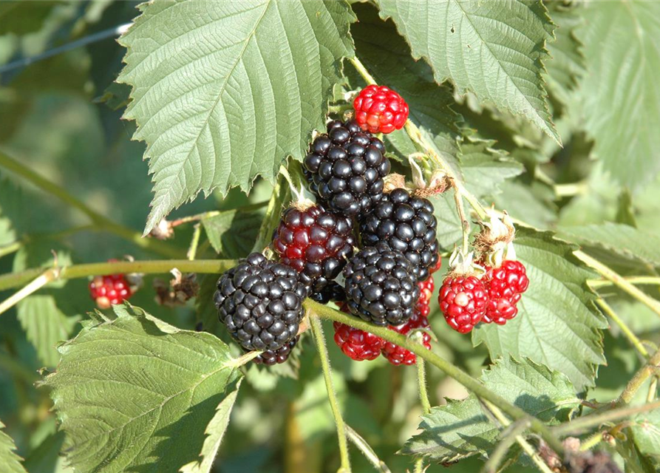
**180 millimetres: is the green leaf at (476, 426) farther than that from the camera?**
Yes.

**600 millimetres: is the partially ripe berry at (314, 244) farther than that from the camera?**
No.

**100 millimetres: is the green stem at (441, 366) farther than that from the camera?**
Yes.

